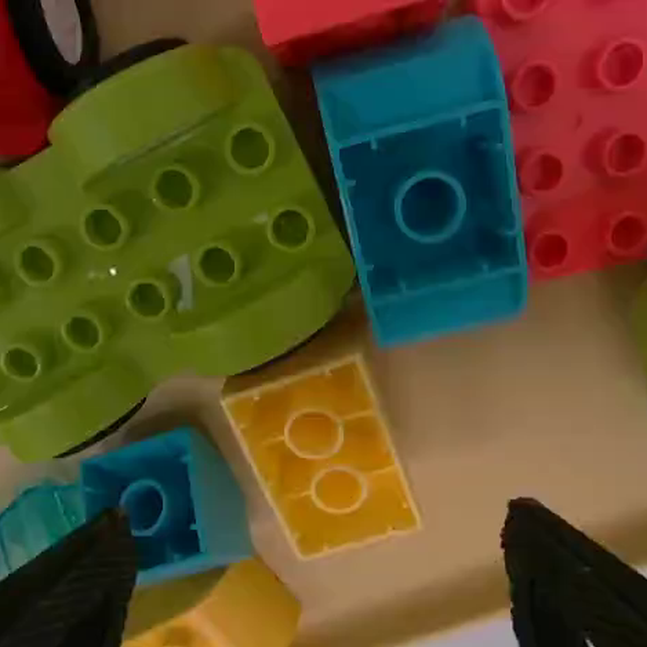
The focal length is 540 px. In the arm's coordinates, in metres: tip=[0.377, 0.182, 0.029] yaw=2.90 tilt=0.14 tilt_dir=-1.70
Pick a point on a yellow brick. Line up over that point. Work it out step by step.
Yellow brick: pixel (320, 453)
Spot straight below the gripper: (322, 446)
Offset right in the image ≈ -0.001 m
Offset up in the image ≈ -0.001 m
Image right, in the arm's axes = (cos(yaw), sin(yaw)) = (cos(2.90), sin(2.90)) = (-0.971, 0.239)
Image up, in the arm's axes = (-sin(yaw), cos(yaw)) = (-0.239, -0.971)
Move = offset right × image right + offset up × image up = -0.001 × (-0.971, 0.239) + (-0.001) × (-0.239, -0.971) = (0.001, 0.001) m
Goal = tip + move = (0.377, 0.182) + (0.001, 0.001) = (0.378, 0.183) m
Length of the move = √(0.001² + 0.001²) = 0.001 m
Lined up already (within 0.02 m)? 0.001 < 0.02, so yes
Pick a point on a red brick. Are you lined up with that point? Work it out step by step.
Red brick: pixel (575, 131)
Spot straight below the gripper: (322, 446)
Offset right in the image ≈ 0.050 m
Offset up in the image ≈ 0.068 m
Image right, in the arm's axes = (cos(yaw), sin(yaw)) = (cos(2.90), sin(2.90)) = (-0.971, 0.239)
Image up, in the arm's axes = (-sin(yaw), cos(yaw)) = (-0.239, -0.971)
Move = offset right × image right + offset up × image up = 0.050 × (-0.971, 0.239) + 0.068 × (-0.239, -0.971) = (-0.065, -0.054) m
Goal = tip + move = (0.377, 0.182) + (-0.065, -0.054) = (0.312, 0.128) m
Length of the move = √((-0.065)² + (-0.054)²) = 0.085 m
Lined up (within 0.02 m)? 0.085 ≥ 0.02, so no
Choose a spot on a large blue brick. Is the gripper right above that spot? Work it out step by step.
Large blue brick: pixel (424, 181)
Spot straight below the gripper: (322, 446)
Offset right in the image ≈ 0.020 m
Offset up in the image ≈ 0.058 m
Image right, in the arm's axes = (cos(yaw), sin(yaw)) = (cos(2.90), sin(2.90)) = (-0.971, 0.239)
Image up, in the arm's axes = (-sin(yaw), cos(yaw)) = (-0.239, -0.971)
Move = offset right × image right + offset up × image up = 0.020 × (-0.971, 0.239) + 0.058 × (-0.239, -0.971) = (-0.033, -0.052) m
Goal = tip + move = (0.377, 0.182) + (-0.033, -0.052) = (0.344, 0.130) m
Length of the move = √((-0.033)² + (-0.052)²) = 0.062 m
Lined up (within 0.02 m)? 0.062 ≥ 0.02, so no
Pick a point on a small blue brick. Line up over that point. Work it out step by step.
Small blue brick: pixel (175, 504)
Spot straight below the gripper: (322, 446)
Offset right in the image ≈ -0.037 m
Offset up in the image ≈ -0.020 m
Image right, in the arm's axes = (cos(yaw), sin(yaw)) = (cos(2.90), sin(2.90)) = (-0.971, 0.239)
Image up, in the arm's axes = (-sin(yaw), cos(yaw)) = (-0.239, -0.971)
Move = offset right × image right + offset up × image up = -0.037 × (-0.971, 0.239) + (-0.020) × (-0.239, -0.971) = (0.041, 0.011) m
Goal = tip + move = (0.377, 0.182) + (0.041, 0.011) = (0.418, 0.193) m
Length of the move = √(0.041² + 0.011²) = 0.042 m
Lined up already (within 0.02 m)? 0.042 ≥ 0.02, so no
